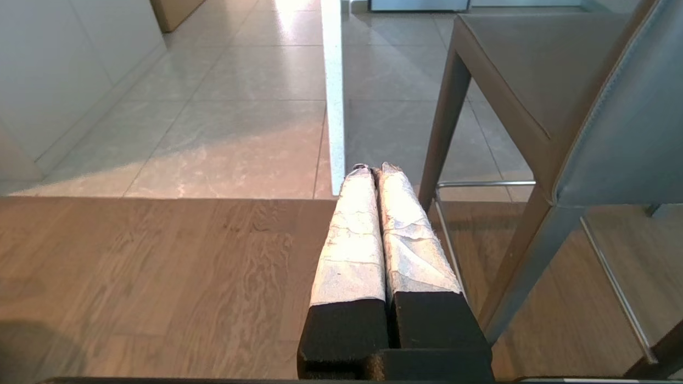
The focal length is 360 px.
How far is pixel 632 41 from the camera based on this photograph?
249 millimetres

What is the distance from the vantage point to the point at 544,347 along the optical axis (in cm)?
78.9

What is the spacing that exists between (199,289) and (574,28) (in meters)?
0.957

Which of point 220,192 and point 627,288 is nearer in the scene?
point 627,288

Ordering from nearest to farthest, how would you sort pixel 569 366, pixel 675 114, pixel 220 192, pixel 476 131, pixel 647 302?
pixel 675 114, pixel 569 366, pixel 647 302, pixel 220 192, pixel 476 131

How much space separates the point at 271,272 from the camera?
0.939 m

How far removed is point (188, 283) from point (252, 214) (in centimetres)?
27.1

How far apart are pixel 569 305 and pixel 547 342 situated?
128mm

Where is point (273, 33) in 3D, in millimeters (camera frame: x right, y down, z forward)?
(-414, -963, 2172)

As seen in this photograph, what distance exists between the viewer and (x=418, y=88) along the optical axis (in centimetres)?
165.5

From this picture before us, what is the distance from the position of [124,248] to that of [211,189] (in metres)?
0.303

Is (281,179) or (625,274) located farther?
(281,179)

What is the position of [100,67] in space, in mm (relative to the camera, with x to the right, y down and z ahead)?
(-1013, -522, 1495)

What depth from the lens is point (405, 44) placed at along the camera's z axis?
2014mm

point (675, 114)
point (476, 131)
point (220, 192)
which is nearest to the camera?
point (675, 114)

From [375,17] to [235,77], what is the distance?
1.113 meters

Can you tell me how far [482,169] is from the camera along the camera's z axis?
1229 mm

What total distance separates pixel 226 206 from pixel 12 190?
0.759m

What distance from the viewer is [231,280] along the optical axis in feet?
3.035

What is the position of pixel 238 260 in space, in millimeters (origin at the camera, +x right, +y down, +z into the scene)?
(-281, 186, 967)

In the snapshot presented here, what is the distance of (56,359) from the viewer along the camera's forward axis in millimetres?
790

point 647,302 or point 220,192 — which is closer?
point 647,302

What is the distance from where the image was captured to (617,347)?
30.95 inches
